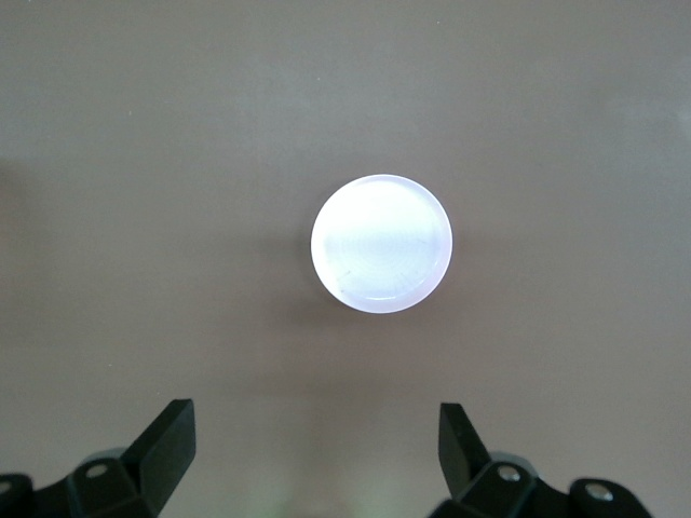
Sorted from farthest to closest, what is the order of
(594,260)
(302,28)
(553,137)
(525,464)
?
1. (525,464)
2. (594,260)
3. (553,137)
4. (302,28)

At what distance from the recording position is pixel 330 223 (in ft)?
1.811

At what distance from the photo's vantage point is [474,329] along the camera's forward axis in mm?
595

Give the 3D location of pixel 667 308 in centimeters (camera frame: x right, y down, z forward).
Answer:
(45.8, 6.8, 59.4)

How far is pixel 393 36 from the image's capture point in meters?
0.510

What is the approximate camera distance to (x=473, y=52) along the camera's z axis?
51.6 centimetres

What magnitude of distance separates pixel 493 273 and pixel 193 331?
427 mm

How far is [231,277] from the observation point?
0.572 m

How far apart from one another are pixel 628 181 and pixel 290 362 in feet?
1.720

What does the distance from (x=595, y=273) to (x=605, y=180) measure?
12.8cm

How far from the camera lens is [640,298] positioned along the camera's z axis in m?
0.590

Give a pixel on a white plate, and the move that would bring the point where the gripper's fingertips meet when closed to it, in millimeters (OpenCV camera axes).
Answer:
[382, 244], offset (57, -82, 398)

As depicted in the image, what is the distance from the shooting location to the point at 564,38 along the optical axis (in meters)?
0.514

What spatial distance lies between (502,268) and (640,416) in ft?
1.075

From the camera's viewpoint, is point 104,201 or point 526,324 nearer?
point 104,201

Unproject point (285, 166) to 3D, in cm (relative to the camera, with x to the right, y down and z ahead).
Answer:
(-8.1, -12.2, 54.1)

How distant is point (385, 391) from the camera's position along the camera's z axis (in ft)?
2.012

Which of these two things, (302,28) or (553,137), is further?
(553,137)
